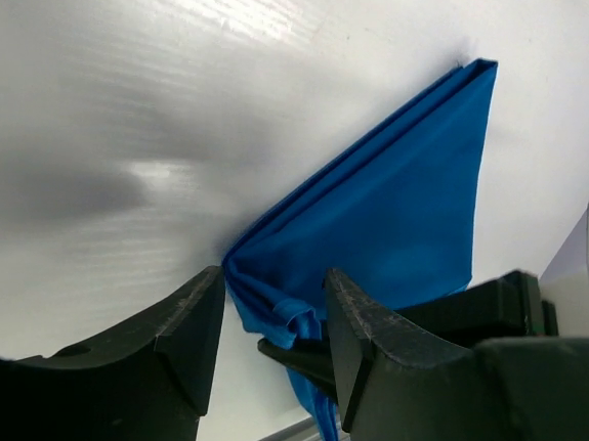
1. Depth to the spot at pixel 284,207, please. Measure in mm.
~208 millimeters
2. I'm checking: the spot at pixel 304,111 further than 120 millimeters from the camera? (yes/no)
yes
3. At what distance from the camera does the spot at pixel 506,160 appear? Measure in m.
~0.356 meters
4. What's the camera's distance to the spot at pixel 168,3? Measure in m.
~0.129 meters
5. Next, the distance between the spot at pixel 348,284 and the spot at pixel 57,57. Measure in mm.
~109 millimeters
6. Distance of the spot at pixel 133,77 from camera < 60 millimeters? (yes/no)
no
